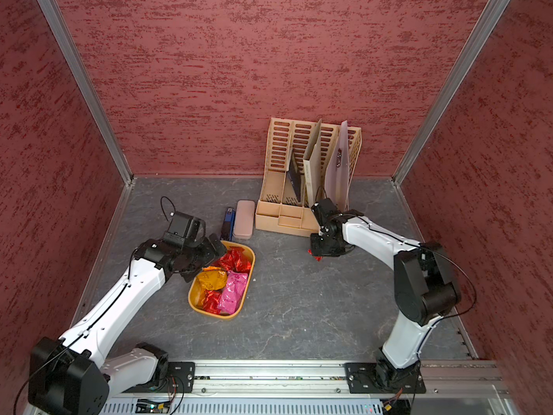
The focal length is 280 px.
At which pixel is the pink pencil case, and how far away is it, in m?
(245, 215), 1.080 m
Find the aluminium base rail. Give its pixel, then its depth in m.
(238, 380), 0.768 m
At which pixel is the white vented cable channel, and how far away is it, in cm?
(166, 409), 72.1 cm
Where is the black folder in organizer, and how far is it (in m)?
(295, 175), 1.040 m
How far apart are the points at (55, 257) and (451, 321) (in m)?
1.20
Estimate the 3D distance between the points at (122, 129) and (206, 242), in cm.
64.9
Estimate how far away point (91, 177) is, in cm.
99.5
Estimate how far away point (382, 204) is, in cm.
115.1
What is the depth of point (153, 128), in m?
1.09
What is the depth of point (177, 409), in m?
0.71
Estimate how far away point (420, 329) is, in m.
0.53
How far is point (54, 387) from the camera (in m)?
0.42
